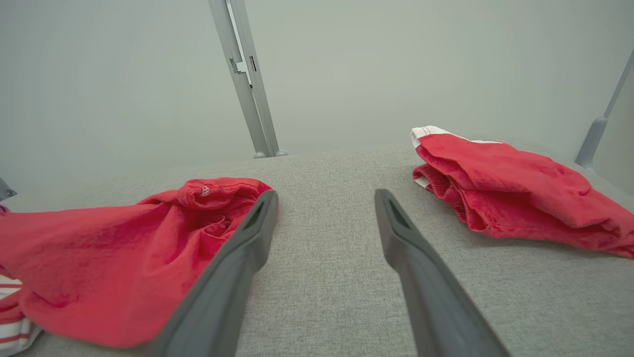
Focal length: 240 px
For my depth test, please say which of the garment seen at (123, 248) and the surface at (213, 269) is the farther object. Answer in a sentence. Comparing the surface at (213, 269) and the garment seen at (123, 248), the more distant object is the garment seen at (123, 248).
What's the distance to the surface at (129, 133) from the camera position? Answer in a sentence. The distance between the lens and the surface at (129, 133) is 72.8 cm.
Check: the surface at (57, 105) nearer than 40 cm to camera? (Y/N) N.
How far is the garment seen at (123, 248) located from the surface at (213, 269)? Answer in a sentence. The estimated distance from the surface at (213, 269) to the garment seen at (123, 248) is 18.9 cm.
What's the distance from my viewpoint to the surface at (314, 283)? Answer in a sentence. The surface at (314, 283) has a depth from the camera of 20.2 cm.
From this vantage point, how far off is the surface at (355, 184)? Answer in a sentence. The surface at (355, 184) has a depth from the camera of 31.2 cm.
